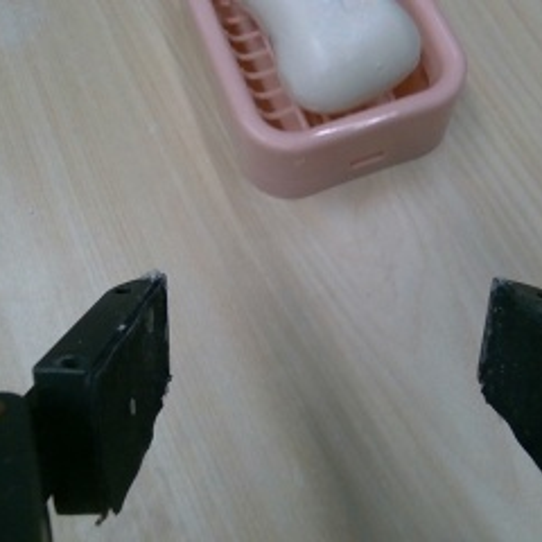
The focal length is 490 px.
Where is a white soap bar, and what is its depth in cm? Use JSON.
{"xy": [346, 41], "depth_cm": 16.1}
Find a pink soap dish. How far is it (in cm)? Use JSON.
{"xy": [306, 152], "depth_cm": 16.9}
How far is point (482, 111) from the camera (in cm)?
20.2
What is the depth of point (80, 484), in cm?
7.0
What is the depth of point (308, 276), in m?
0.18
